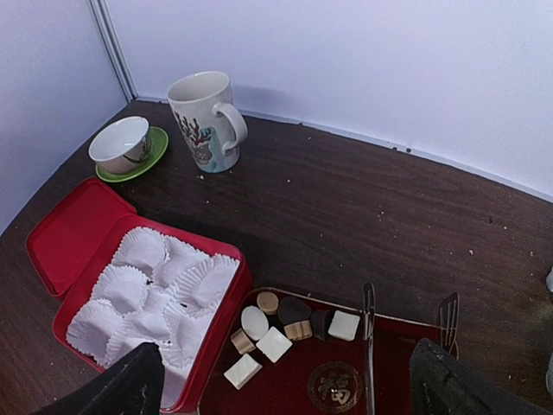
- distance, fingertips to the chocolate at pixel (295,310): 21cm.
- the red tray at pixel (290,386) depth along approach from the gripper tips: 10cm.
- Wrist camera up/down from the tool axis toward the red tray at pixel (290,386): Down.
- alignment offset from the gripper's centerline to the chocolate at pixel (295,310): 1cm to the right, then 13cm down.
